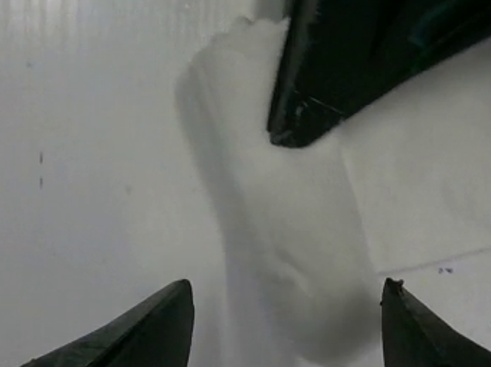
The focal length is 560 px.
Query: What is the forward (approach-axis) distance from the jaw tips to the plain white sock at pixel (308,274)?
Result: For the fingertips to be even with the plain white sock at pixel (308,274), the arm must advance 0.04 meters.
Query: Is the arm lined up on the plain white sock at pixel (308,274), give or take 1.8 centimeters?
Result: No.
